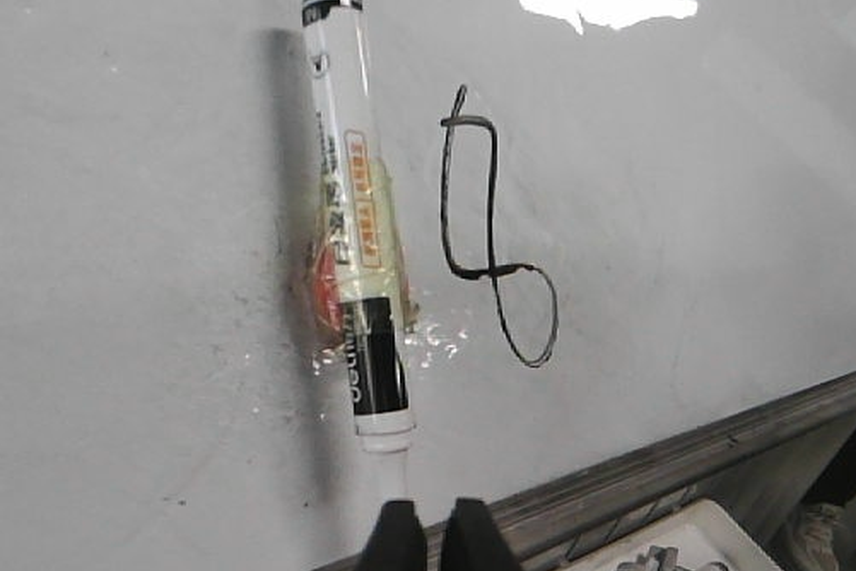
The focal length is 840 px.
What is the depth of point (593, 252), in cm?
30.8
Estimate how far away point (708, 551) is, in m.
0.568
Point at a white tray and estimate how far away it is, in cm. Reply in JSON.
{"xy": [701, 530], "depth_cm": 58.8}
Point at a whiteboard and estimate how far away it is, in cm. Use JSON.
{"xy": [120, 428], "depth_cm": 18.5}
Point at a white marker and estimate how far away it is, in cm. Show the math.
Pixel: (363, 240)
Endpoints: (327, 219), (391, 209)
Span in the image = √((391 - 327)² + (219 - 209)²) = 65 px
Actual span ≈ 1.6 cm
Depth = focal length · actual span / span in the image = 840 · 1.6 / 65 = 20.7 cm
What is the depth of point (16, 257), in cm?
17.2
